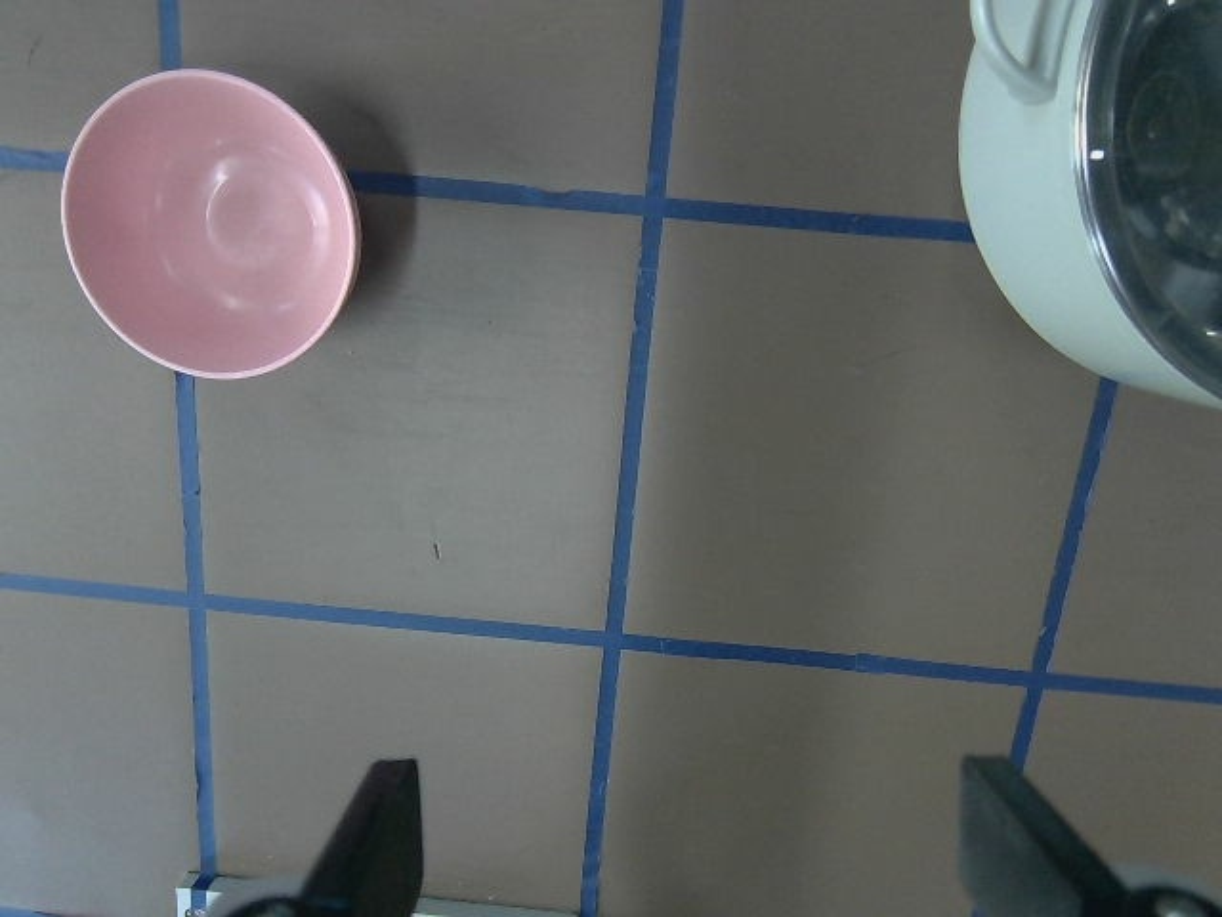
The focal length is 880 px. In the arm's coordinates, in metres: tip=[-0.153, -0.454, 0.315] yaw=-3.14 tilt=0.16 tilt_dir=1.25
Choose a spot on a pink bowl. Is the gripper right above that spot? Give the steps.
Pink bowl: at (214, 230)
Where the gripper would land: (670, 416)
Offset right in the picture ≈ -0.225 m
Offset up in the picture ≈ 0.097 m
Picture right, in the arm's axes = (cos(yaw), sin(yaw)) = (cos(-3.14), sin(-3.14)) = (-1.000, -0.002)
Picture up, in the arm's axes = (-sin(yaw), cos(yaw)) = (0.002, -1.000)
Move = offset right · picture right + offset up · picture up = -0.225 · (-1.000, -0.002) + 0.097 · (0.002, -1.000) = (0.225, -0.097) m
Goal = tip + move = (-0.153, -0.454) + (0.225, -0.097) = (0.072, -0.551) m
Distance to move = √(0.225² + (-0.097)²) = 0.245 m
Lined up (within 0.02 m)? 0.245 ≥ 0.02, so no
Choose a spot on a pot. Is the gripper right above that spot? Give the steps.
Pot: at (1093, 96)
Where the gripper would land: (670, 416)
Offset right in the picture ≈ 0.142 m
Offset up in the picture ≈ 0.139 m
Picture right, in the arm's axes = (cos(yaw), sin(yaw)) = (cos(-3.14), sin(-3.14)) = (-1.000, -0.002)
Picture up, in the arm's axes = (-sin(yaw), cos(yaw)) = (0.002, -1.000)
Move = offset right · picture right + offset up · picture up = 0.142 · (-1.000, -0.002) + 0.139 · (0.002, -1.000) = (-0.142, -0.139) m
Goal = tip + move = (-0.153, -0.454) + (-0.142, -0.139) = (-0.295, -0.593) m
Distance to move = √((-0.142)² + (-0.139)²) = 0.199 m
Lined up (within 0.02 m)? 0.199 ≥ 0.02, so no
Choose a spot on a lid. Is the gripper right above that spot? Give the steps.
Lid: at (1138, 234)
Where the gripper would land: (670, 416)
Offset right in the picture ≈ 0.171 m
Offset up in the picture ≈ 0.093 m
Picture right, in the arm's axes = (cos(yaw), sin(yaw)) = (cos(-3.14), sin(-3.14)) = (-1.000, -0.002)
Picture up, in the arm's axes = (-sin(yaw), cos(yaw)) = (0.002, -1.000)
Move = offset right · picture right + offset up · picture up = 0.171 · (-1.000, -0.002) + 0.093 · (0.002, -1.000) = (-0.171, -0.093) m
Goal = tip + move = (-0.153, -0.454) + (-0.171, -0.093) = (-0.324, -0.547) m
Distance to move = √((-0.171)² + (-0.093)²) = 0.195 m
Lined up (within 0.02 m)? 0.195 ≥ 0.02, so no
